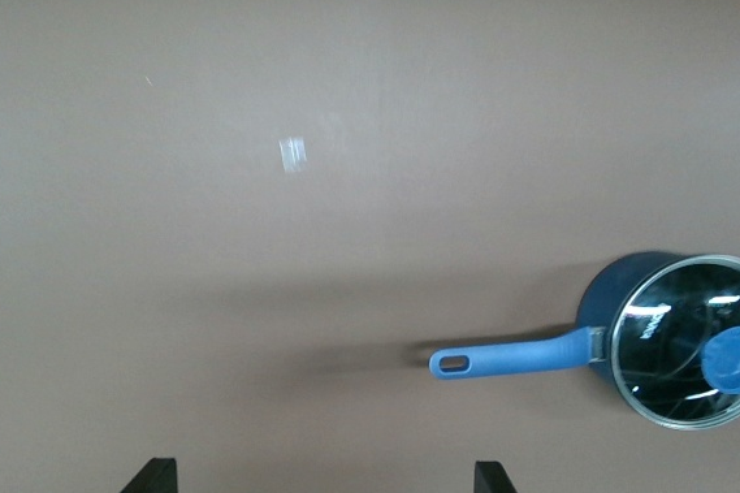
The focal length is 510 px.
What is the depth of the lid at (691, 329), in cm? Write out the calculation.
Actual size ≈ 16.8 cm
Opposite edges: (691, 258), (691, 427)
Size in the image = 427 - 258 = 169 px
Depth = focal length · actual size / size in the image = 510 · 16.8 / 169 = 50.7 cm
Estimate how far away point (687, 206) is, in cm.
53.8
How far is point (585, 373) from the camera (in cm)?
56.5
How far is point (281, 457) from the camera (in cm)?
56.8
